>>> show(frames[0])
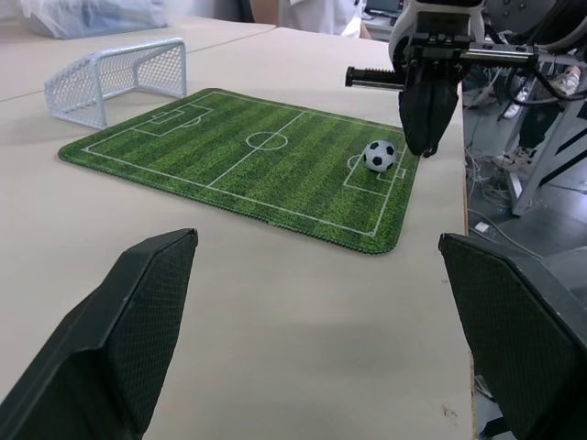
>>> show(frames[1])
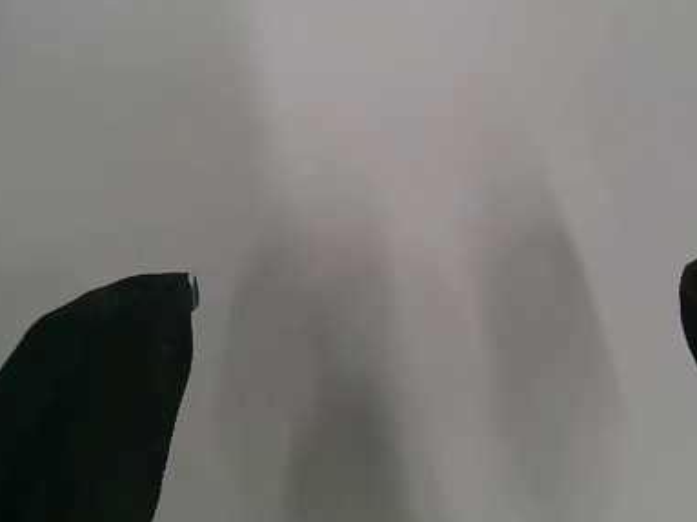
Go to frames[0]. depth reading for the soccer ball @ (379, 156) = 0.243 m
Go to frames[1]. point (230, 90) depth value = 0.149 m
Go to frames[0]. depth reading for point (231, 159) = 0.257 m
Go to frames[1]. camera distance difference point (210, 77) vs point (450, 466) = 0.029 m
